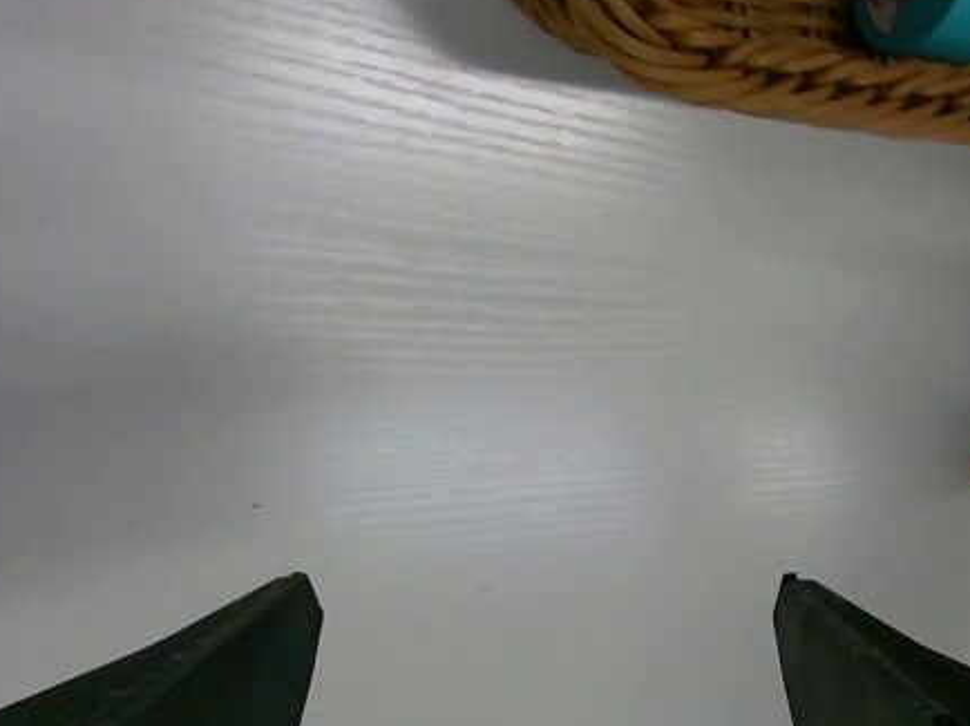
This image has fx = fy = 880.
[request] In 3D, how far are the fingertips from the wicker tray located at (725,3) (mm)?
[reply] about 183 millimeters
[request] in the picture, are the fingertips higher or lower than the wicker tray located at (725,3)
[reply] lower
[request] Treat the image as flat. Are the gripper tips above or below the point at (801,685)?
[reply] above
